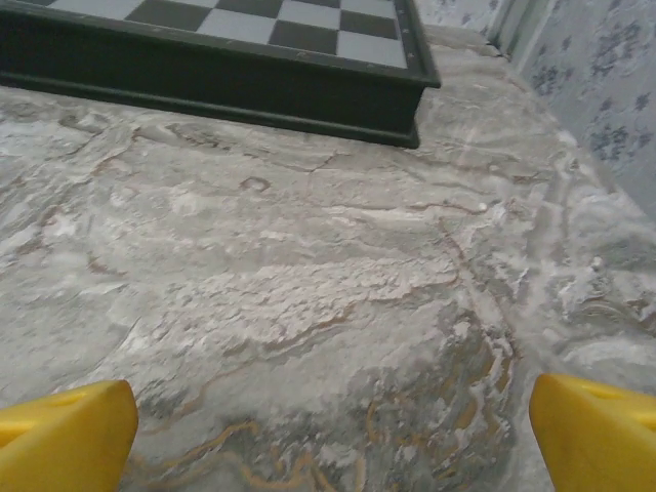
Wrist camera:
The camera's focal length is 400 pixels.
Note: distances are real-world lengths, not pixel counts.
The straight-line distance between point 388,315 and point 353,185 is 8.1 cm.
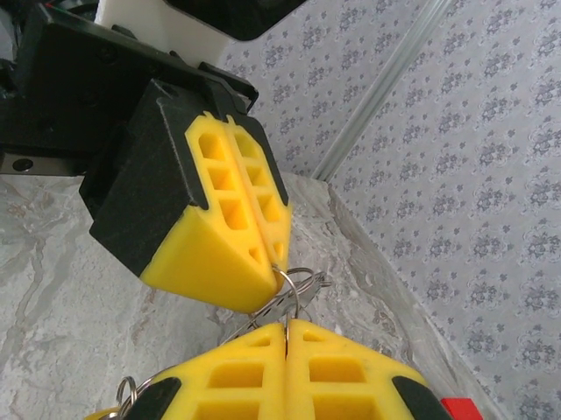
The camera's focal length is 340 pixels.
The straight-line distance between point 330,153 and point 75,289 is 71.7 cm.
